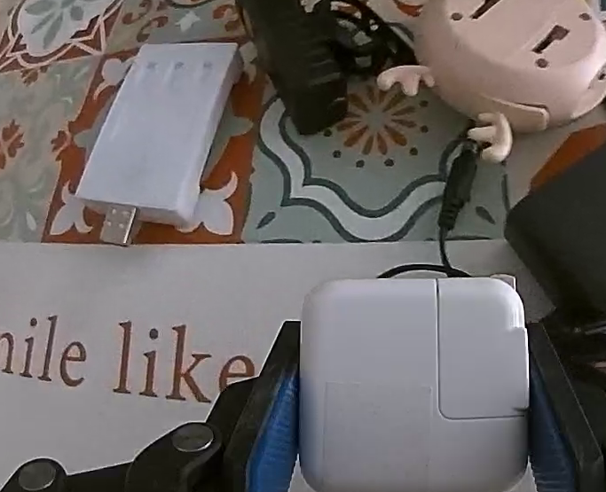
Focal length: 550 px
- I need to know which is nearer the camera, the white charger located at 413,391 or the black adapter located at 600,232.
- The white charger sits closer.
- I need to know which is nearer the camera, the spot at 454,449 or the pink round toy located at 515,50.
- The spot at 454,449 sits closer.
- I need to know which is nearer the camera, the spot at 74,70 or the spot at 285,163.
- The spot at 285,163 sits closer.
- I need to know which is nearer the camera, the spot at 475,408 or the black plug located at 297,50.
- The spot at 475,408 sits closer.
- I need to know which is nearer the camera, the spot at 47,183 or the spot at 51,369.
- The spot at 51,369 sits closer.
